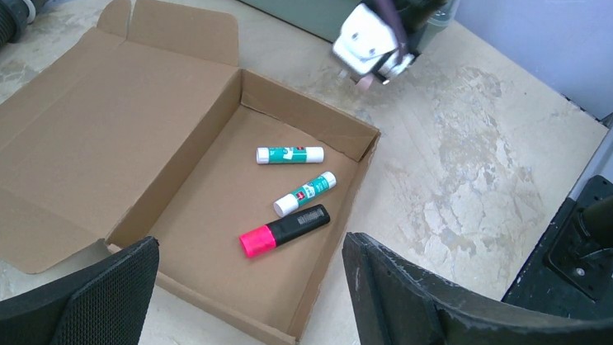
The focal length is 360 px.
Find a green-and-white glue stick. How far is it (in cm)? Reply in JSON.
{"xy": [292, 153], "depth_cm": 43.2}
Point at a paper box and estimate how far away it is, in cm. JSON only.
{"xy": [108, 159], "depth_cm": 36.0}
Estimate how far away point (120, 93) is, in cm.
41.7
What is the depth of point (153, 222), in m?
0.377
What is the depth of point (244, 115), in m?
0.474
